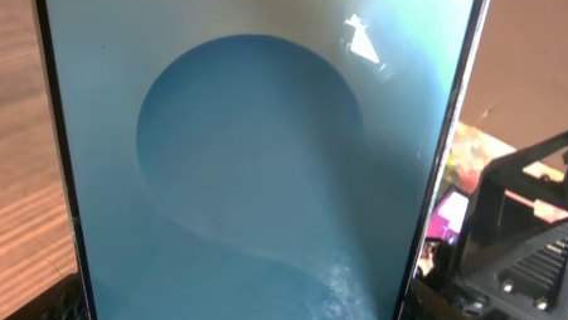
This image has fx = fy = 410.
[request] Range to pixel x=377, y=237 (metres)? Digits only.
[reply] 0.084
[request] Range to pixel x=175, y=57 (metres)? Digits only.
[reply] 0.068
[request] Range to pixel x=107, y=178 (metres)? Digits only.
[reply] 0.074
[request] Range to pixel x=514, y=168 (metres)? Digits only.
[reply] 0.358
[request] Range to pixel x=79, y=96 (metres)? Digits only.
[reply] 0.068
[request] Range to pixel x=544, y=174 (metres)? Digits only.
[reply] 0.352
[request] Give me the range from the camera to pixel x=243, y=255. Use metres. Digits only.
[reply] 0.084
